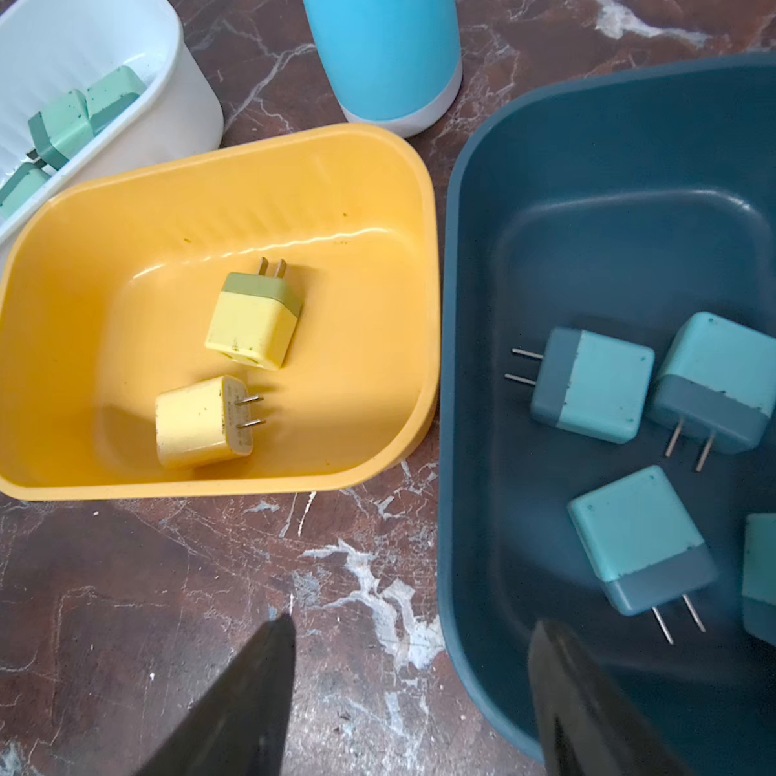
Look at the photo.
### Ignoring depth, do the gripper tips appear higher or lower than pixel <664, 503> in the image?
lower

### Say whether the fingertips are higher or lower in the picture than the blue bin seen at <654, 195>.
lower

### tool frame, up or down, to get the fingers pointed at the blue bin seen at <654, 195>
up

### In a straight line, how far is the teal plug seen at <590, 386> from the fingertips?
around 13.8 centimetres

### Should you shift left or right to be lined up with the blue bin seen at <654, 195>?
right

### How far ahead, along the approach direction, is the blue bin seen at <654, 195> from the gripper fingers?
around 18.7 centimetres

